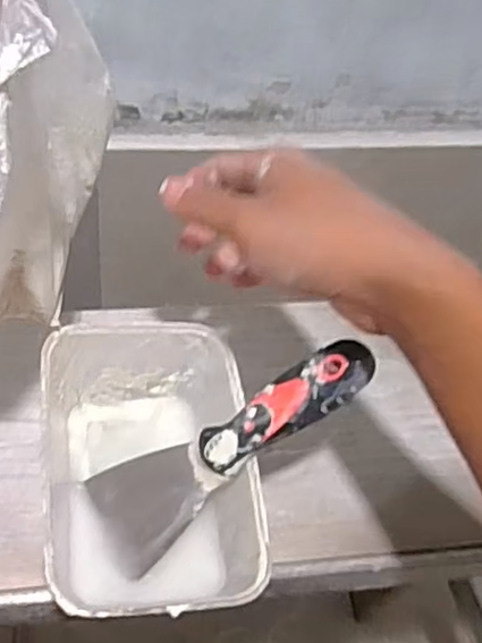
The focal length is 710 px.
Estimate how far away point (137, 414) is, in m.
0.39
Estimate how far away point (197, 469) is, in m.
0.40
